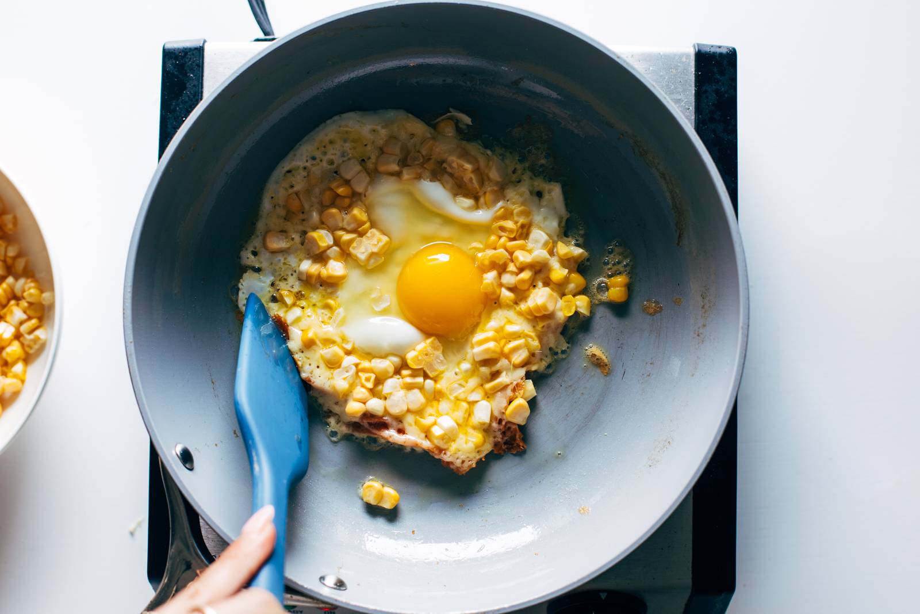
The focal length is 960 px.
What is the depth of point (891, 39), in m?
0.453
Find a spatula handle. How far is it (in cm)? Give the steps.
Pixel: (279, 500)
Endpoints: (266, 466), (279, 601)
Apparent span = √((279 - 266)² + (601 - 466)²) = 136 px
Physical span ≈ 5.3 cm
Distance = focal length × physical span / apparent span = 960 × 5.3 / 136 = 37.4 cm
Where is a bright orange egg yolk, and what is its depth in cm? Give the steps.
Pixel: (441, 290)
Endpoints: (426, 245), (456, 337)
Apparent span = √((456 - 426)² + (337 - 245)²) = 97 px
Physical span ≈ 4.3 cm
Distance = focal length × physical span / apparent span = 960 × 4.3 / 97 = 42.6 cm
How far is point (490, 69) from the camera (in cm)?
41.5
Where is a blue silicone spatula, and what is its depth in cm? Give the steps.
Pixel: (269, 426)
Endpoints: (253, 294), (280, 600)
Apparent span = √((280 - 253)² + (600 - 294)²) = 307 px
Physical span ≈ 12.7 cm
Distance = focal length × physical span / apparent span = 960 × 12.7 / 307 = 39.7 cm
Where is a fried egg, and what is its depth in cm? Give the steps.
Pixel: (415, 282)
Endpoints: (313, 133), (522, 447)
Apparent span = √((522 - 313)² + (447 - 133)²) = 377 px
Physical span ≈ 16.9 cm
Distance = focal length × physical span / apparent span = 960 × 16.9 / 377 = 43.0 cm
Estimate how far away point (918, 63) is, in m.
0.452
